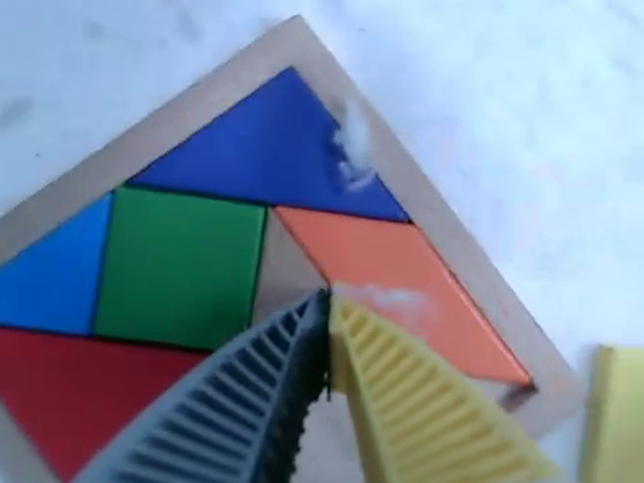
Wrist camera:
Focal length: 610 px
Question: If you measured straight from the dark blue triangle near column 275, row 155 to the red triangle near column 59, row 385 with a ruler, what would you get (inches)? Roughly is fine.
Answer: 3 in

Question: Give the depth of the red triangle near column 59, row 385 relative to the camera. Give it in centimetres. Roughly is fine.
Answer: 15 cm

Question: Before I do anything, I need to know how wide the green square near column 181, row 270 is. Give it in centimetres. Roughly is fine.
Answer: 4 cm

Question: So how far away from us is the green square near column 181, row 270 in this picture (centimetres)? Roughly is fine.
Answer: 15 cm

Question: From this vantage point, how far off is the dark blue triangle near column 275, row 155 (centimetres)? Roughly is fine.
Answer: 15 cm

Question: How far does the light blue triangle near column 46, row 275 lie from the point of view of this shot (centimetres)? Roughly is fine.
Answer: 15 cm

